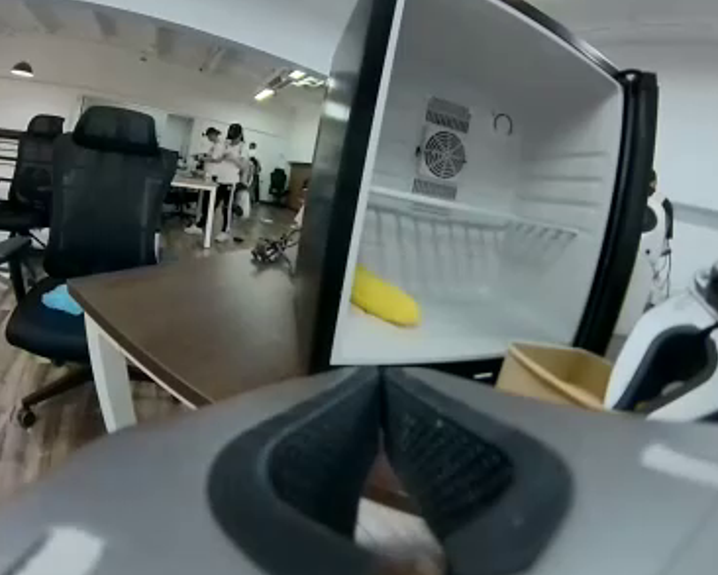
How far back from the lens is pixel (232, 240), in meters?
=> About 3.764 meters
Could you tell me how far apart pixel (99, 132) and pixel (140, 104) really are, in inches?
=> About 159.3 inches
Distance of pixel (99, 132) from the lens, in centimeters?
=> About 84.4 centimeters
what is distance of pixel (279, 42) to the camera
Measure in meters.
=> About 2.315 meters
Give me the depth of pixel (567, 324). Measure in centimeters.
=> About 42.8 centimeters
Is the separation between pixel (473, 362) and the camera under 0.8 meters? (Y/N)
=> Y
